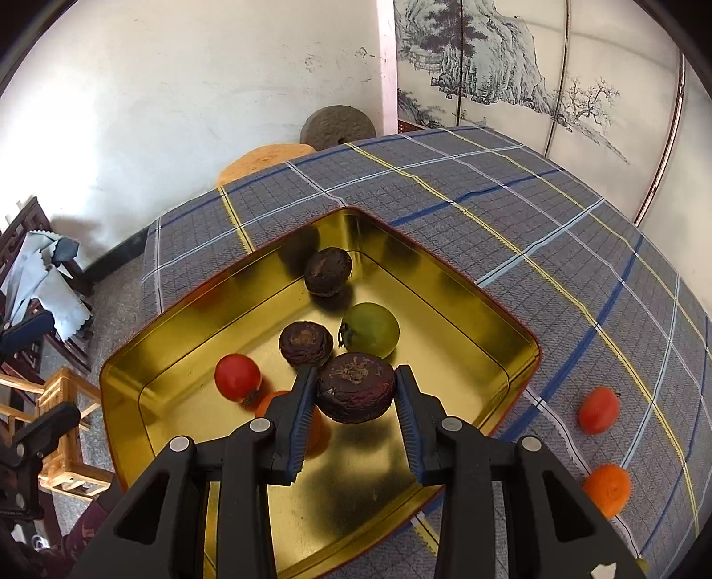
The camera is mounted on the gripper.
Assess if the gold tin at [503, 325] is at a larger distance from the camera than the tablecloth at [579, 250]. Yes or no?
No

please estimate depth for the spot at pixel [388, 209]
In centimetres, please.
28.0 centimetres

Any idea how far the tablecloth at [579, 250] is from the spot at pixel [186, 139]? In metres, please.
1.607 metres

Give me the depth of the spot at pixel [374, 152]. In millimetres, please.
382 millimetres

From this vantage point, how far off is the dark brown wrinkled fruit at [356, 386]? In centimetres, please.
10.4 centimetres

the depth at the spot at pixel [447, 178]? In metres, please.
0.320 metres

